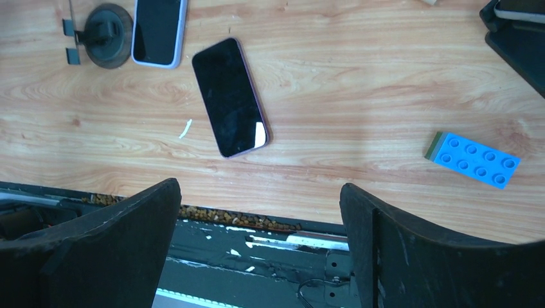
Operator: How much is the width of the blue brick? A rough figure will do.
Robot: The span of the blue brick from edge to edge is 0.03 m.
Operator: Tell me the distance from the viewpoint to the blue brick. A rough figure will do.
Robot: The z-distance from the camera to the blue brick is 0.26 m.
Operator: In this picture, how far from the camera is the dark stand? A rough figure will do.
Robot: The camera sees the dark stand at a depth of 0.26 m.
